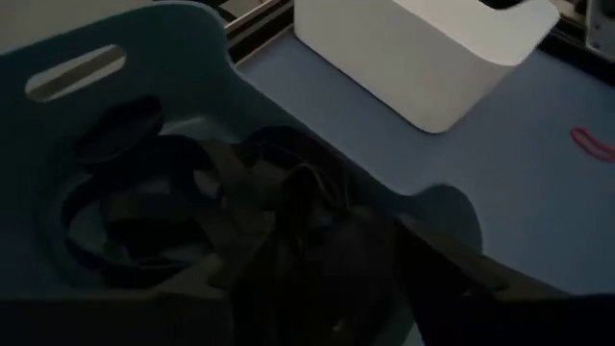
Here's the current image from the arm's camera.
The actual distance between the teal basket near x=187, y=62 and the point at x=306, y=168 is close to 99 mm.
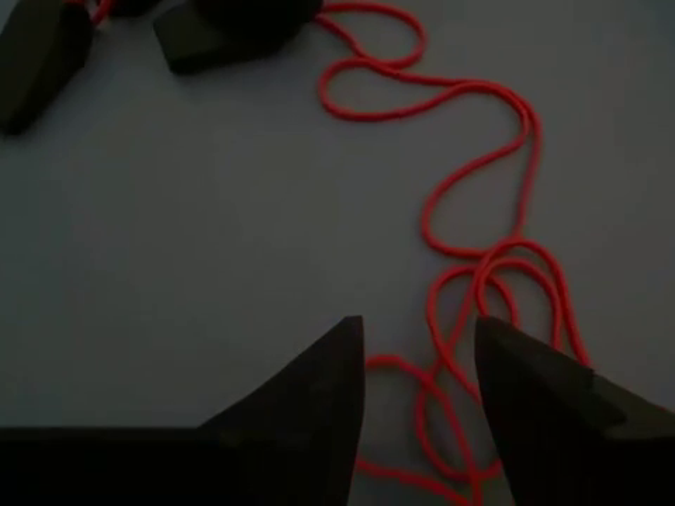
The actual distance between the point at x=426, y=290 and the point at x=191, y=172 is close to 92 mm.
